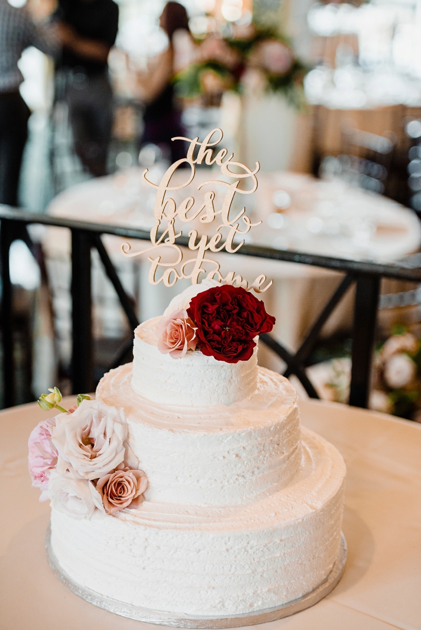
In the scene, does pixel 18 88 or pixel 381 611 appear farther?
pixel 18 88

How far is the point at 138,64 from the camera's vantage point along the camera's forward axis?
7699mm

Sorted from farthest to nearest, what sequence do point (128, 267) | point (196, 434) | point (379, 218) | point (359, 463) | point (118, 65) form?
1. point (118, 65)
2. point (379, 218)
3. point (128, 267)
4. point (359, 463)
5. point (196, 434)

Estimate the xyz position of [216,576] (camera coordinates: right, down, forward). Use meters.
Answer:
(0.01, 0.43, 1.08)

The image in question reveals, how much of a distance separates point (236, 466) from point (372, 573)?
362 mm

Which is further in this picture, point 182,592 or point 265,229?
point 265,229

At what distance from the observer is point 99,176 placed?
279 inches

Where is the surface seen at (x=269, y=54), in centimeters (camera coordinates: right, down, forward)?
(38, -170, 432)

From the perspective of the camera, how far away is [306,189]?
427 cm

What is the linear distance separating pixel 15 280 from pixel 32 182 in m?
2.27

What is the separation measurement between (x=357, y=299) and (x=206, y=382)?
99 cm

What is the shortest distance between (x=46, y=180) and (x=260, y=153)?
2764 millimetres

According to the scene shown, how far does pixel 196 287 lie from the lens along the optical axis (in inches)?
47.7

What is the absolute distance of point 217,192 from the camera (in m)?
3.70

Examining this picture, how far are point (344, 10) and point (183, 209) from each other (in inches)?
342

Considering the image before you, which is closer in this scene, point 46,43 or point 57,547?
point 57,547

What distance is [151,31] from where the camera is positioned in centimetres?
880

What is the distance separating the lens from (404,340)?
3.22 meters

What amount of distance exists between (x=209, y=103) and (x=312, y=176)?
3436 mm

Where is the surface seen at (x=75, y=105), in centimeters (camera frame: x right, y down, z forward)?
(-139, -215, 680)

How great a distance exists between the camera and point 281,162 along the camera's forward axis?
8.30 m

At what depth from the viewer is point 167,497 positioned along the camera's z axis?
1.12 meters

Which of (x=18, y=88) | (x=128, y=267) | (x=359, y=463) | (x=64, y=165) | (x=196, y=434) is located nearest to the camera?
(x=196, y=434)
